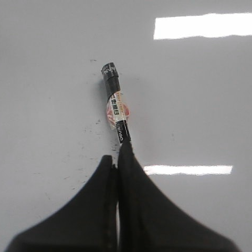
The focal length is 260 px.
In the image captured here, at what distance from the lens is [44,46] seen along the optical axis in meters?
0.374

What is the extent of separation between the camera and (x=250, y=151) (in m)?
0.342

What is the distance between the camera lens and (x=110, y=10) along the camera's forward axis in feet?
1.263

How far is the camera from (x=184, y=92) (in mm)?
359

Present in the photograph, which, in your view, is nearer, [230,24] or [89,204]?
[89,204]

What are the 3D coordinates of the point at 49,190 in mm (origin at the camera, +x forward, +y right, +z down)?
(332, -98, 83)

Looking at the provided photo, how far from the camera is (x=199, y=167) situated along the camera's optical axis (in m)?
0.338

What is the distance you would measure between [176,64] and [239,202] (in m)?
0.198

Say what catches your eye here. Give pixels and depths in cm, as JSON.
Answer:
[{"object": "marker", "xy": [116, 107], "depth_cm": 32.6}]

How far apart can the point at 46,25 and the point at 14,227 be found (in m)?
0.282

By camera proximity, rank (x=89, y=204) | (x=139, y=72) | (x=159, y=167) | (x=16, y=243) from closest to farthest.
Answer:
(x=16, y=243)
(x=89, y=204)
(x=159, y=167)
(x=139, y=72)

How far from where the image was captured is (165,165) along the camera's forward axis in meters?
0.338

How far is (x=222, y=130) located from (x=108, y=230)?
12.37 inches

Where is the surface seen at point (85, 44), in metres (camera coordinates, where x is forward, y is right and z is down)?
(0.375, -0.059, -0.121)

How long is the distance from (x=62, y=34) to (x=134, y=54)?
4.43 inches

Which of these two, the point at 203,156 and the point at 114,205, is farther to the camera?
the point at 203,156

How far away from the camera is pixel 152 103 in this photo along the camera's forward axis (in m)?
0.356

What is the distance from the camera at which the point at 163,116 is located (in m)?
0.352
